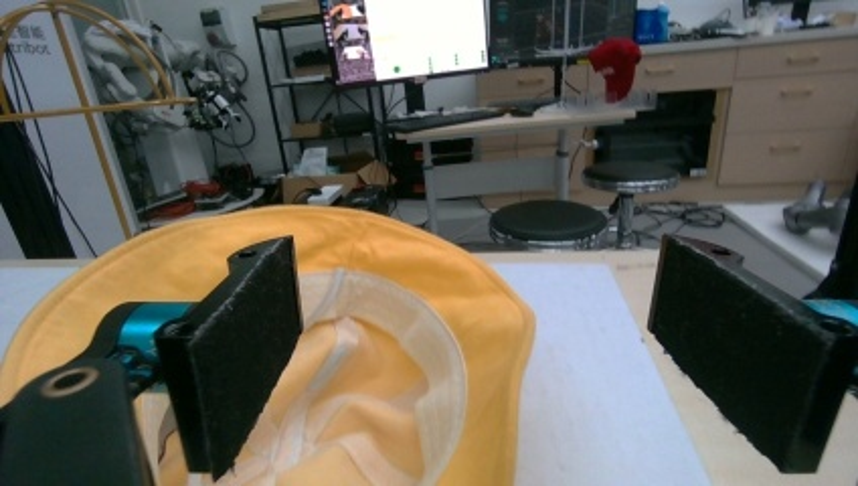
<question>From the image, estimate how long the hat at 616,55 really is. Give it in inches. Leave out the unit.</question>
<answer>7.2</answer>
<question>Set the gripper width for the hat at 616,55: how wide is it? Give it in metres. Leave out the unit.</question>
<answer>0.115</answer>
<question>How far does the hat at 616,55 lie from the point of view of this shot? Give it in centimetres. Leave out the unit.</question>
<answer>139.9</answer>
